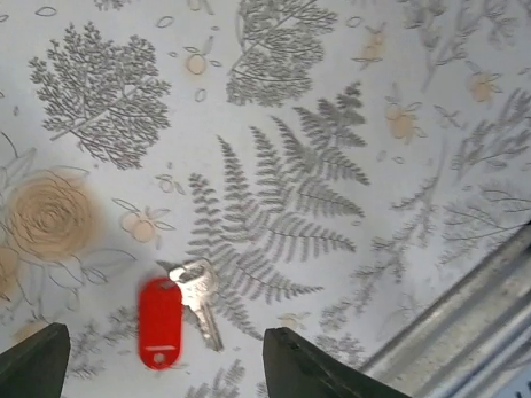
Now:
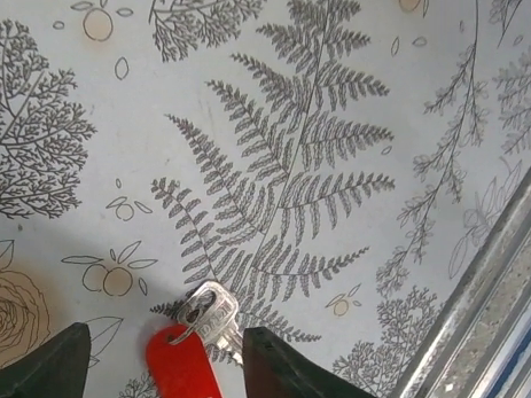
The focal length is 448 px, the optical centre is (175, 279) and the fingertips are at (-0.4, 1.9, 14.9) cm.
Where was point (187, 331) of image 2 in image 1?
[175, 288]
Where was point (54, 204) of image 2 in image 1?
[124, 161]
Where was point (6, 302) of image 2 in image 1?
[65, 211]
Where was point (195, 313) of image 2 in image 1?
[185, 278]
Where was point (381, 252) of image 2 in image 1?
[331, 296]
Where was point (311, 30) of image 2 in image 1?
[328, 122]
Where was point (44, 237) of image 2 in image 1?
[108, 179]
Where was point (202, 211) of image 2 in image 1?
[217, 208]
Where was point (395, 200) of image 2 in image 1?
[352, 261]
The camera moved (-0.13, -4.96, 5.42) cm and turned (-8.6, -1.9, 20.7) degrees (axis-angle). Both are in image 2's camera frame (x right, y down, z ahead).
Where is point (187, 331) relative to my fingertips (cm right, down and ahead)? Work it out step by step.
Match in image 1: (175, 288)
Lens distortion: small
With the camera's turn undone = (175, 288) rotated by (8.6, 1.9, -20.7) degrees = (181, 219)
Shift in y = 219 - 331 = -112 px
Pixels from centre = 219 - 279 = -60 px
Depth = (focal length * move down - pixels from centre * move ahead) / shift = (448 * (-4.96) - (-60) * 5.42) / (-112) = (-2222.08 - (-325.2)) / (-112) = -1896.88 / (-112) = 16.9 cm
Right of the camera = (x - centre x) * depth / focal length = (187 - 175) * 16.9 / 448 = 0.5 cm
Down from the camera = (y - centre y) * depth / focal length = (331 - 279) * 16.9 / 448 = 2.0 cm
Offset = (right, down, depth) - fingertips = (0.5, 2.0, 16.9) - (-0.4, 1.9, 14.9) = (0.9, 0.1, 2.0) cm
Would the fingertips close on that exact spot? maybe
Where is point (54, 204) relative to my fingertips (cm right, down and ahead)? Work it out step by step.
Match in image 1: (124, 161)
Lens distortion: small
With the camera's turn undone = (124, 161) rotated by (8.6, 1.9, -20.7) degrees = (84, 113)
Shift in y = 113 - 204 = -91 px
Pixels from centre = 113 - 279 = -166 px
Depth = (focal length * move down - pixels from centre * move ahead) / shift = (448 * (-4.96) - (-166) * 5.42) / (-91) = (-2222.08 - (-899.72)) / (-91) = -1322.36 / (-91) = 14.5 cm
Right of the camera = (x - centre x) * depth / focal length = (54 - 175) * 14.5 / 448 = -3.9 cm
Down from the camera = (y - centre y) * depth / focal length = (204 - 279) * 14.5 / 448 = -2.4 cm
Offset = (right, down, depth) - fingertips = (-3.9, -2.4, 14.5) - (-0.4, 1.9, 14.9) = (-3.5, -4.3, -0.4) cm
Would the fingertips close on that exact spot? no
